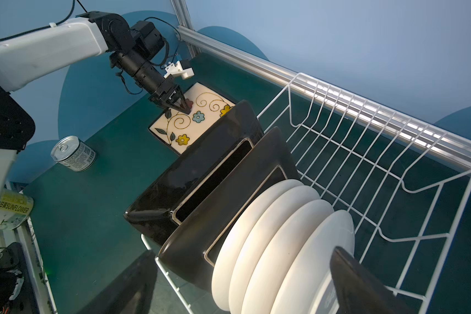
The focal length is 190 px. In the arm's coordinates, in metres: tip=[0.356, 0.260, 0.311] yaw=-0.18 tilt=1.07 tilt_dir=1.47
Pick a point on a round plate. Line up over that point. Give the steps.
Round plate: pixel (238, 233)
Going straight down, the gripper lands at: (253, 271)
Error right in the picture ≈ -0.014 m
Error up in the picture ≈ 0.034 m
Picture right, in the arm's axes = (cos(yaw), sin(yaw)) = (cos(-0.18), sin(-0.18)) = (0.984, -0.179)
Picture up, in the arm's axes = (-sin(yaw), cos(yaw)) = (0.179, 0.984)
Move = error right · picture right + error up · picture up = -0.014 · (0.984, -0.179) + 0.034 · (0.179, 0.984) = (-0.008, 0.036) m
New position = tip + move = (0.356, 0.260) + (-0.008, 0.036) = (0.348, 0.296) m
Length of the move = √((-0.008)² + 0.036²) = 0.037 m
Already lined up (within 0.02 m)? 0.037 ≥ 0.02, so no
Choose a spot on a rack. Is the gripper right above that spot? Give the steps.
Rack: pixel (363, 151)
Going straight down, the gripper lands at: (253, 271)
Error right in the picture ≈ 0.252 m
Error up in the picture ≈ 0.222 m
Picture right, in the arm's axes = (cos(yaw), sin(yaw)) = (cos(-0.18), sin(-0.18)) = (0.984, -0.179)
Picture up, in the arm's axes = (-sin(yaw), cos(yaw)) = (0.179, 0.984)
Move = error right · picture right + error up · picture up = 0.252 · (0.984, -0.179) + 0.222 · (0.179, 0.984) = (0.288, 0.173) m
New position = tip + move = (0.356, 0.260) + (0.288, 0.173) = (0.644, 0.433) m
Length of the move = √(0.288² + 0.173²) = 0.336 m
Lined up (within 0.02 m)? 0.336 ≥ 0.02, so no
